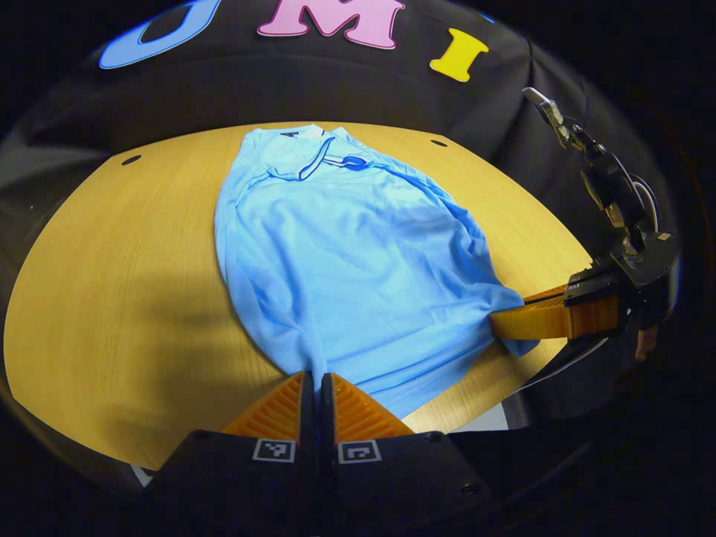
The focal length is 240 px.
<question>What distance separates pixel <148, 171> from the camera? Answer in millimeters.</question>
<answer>Its depth is about 268 millimeters.</answer>
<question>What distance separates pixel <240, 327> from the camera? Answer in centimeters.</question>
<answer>It's roughly 14.5 centimeters from the lens.</answer>
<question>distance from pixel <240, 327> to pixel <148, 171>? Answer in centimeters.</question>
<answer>Close to 39.3 centimeters.</answer>
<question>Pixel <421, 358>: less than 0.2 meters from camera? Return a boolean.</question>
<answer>True</answer>
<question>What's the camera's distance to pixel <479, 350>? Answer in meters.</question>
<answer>Close to 0.168 meters.</answer>
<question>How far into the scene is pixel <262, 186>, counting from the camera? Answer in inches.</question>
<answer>It's 10.3 inches away.</answer>
